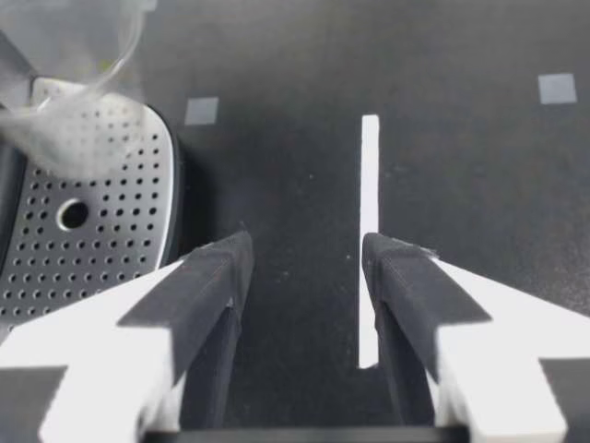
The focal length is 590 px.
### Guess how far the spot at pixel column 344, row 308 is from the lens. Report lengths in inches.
12.2

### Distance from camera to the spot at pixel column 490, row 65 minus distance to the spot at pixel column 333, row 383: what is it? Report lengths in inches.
1.9

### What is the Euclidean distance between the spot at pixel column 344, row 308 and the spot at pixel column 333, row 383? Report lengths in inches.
1.5

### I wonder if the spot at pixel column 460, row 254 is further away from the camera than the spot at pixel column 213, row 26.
No

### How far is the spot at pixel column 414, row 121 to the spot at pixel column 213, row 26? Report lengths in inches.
6.0

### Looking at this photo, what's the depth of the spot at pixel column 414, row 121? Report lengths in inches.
13.4

